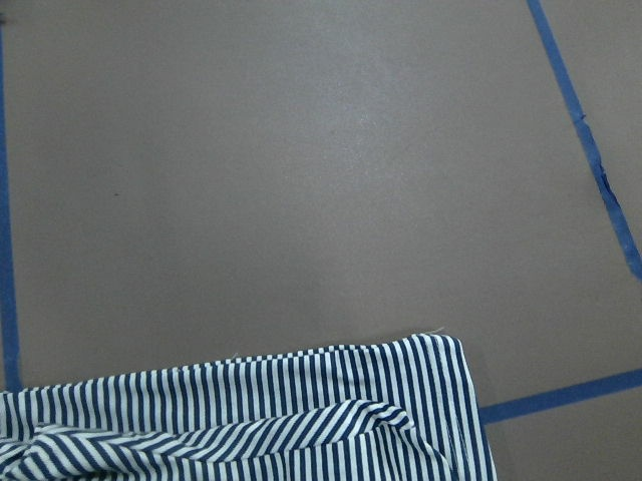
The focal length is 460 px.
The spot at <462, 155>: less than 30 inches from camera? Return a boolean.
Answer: True
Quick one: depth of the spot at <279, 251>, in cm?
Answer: 30.1 centimeters
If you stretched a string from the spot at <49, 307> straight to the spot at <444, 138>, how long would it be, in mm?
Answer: 281 millimeters
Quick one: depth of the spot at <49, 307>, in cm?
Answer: 28.8 centimeters
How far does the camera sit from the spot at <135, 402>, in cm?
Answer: 27.2 centimeters
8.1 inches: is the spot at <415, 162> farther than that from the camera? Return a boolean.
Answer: True
